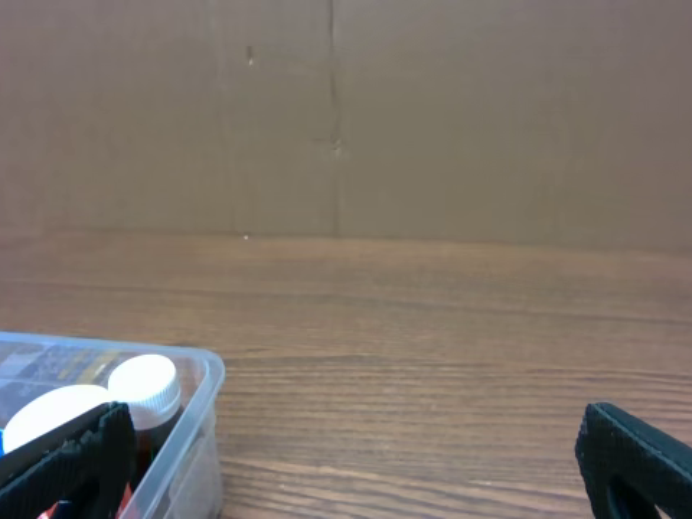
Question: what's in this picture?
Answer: a clear plastic bin holding a dark bottle with a white cap and other items sits on a brown wood-grain surface, with a plain brown backdrop behind and black gripper fingers at the edges.

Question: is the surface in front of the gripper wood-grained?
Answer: yes, it has a wood grain

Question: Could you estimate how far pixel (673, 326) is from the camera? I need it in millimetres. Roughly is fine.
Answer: Estimated at 440 millimeters.

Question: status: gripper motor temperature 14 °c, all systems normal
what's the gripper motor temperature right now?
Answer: the gripper motor is at 14 °c.

